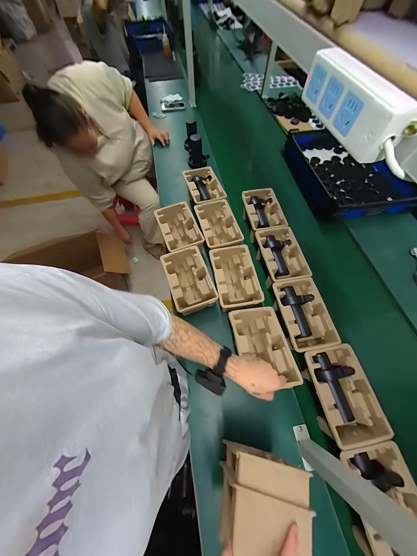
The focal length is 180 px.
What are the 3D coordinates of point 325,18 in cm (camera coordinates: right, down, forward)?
(16.2, -36.1, 25.4)

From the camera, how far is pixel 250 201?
811mm

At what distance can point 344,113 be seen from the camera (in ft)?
0.721

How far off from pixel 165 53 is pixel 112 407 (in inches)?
103.51

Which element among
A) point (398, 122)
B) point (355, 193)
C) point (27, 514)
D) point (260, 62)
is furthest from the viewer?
point (260, 62)

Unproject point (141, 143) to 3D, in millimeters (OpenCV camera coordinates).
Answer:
(-393, -792, 1074)

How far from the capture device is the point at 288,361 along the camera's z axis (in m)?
0.493

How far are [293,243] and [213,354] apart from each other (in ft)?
1.735

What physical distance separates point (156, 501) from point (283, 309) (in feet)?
1.676

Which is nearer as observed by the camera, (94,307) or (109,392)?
(109,392)

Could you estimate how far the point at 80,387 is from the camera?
0.564 feet

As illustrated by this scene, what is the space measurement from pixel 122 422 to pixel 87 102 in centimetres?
113.1

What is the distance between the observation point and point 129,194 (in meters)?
1.170

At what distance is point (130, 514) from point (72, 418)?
4.77 inches

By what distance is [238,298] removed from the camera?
0.660 meters

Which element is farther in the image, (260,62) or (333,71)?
(260,62)

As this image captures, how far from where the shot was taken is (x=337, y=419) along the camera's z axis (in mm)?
465

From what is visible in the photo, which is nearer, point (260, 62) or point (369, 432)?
point (369, 432)

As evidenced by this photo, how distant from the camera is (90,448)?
163mm

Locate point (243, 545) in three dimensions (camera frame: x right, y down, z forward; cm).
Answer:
(5.6, 43.0, 29.4)

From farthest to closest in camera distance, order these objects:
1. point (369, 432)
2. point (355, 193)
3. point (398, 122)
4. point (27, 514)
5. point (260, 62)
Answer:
point (260, 62) > point (355, 193) > point (369, 432) > point (398, 122) > point (27, 514)

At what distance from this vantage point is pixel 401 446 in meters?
0.627

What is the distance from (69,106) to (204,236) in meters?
0.683
